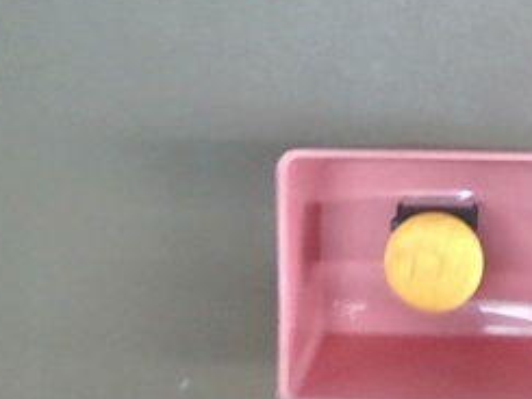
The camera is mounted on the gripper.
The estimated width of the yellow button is 0.04 metres.
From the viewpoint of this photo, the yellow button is 0.33 metres away.
